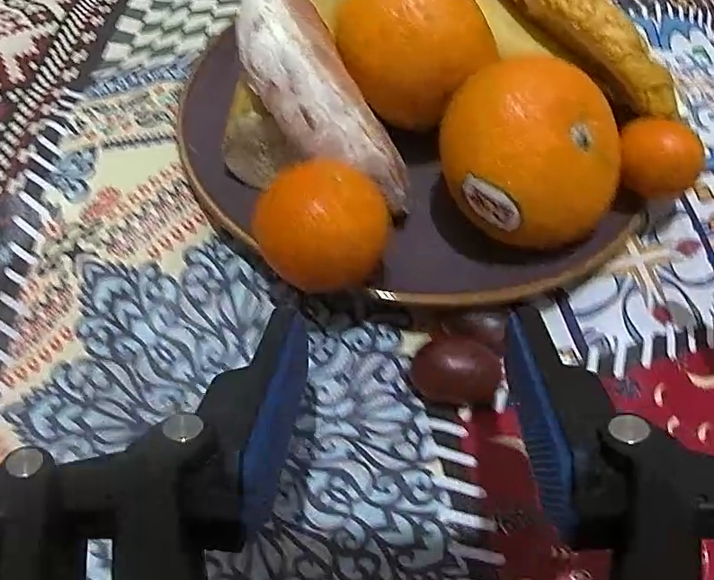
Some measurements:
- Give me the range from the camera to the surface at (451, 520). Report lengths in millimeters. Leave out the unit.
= 137
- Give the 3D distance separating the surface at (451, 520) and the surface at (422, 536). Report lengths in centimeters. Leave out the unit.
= 0.9
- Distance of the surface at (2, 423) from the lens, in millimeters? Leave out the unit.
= 137
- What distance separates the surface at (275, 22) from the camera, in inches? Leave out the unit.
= 6.2
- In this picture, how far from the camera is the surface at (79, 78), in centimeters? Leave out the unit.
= 22.7
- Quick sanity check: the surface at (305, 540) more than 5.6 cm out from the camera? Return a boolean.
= True
